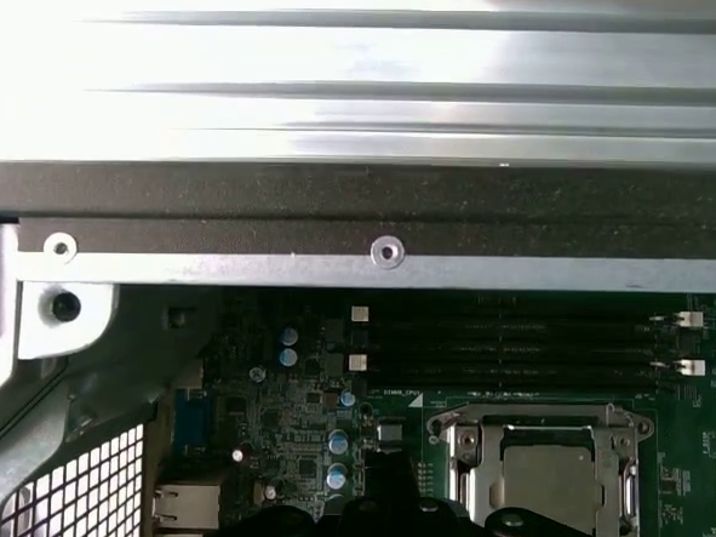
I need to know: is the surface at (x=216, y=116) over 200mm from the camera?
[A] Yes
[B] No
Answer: A
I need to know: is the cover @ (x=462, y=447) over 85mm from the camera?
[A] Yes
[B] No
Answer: A
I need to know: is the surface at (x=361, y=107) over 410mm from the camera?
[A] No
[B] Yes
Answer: A
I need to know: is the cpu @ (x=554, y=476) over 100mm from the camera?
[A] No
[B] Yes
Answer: B
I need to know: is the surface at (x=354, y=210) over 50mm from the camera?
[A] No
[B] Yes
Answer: B
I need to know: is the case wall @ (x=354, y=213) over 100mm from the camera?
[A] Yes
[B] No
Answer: B
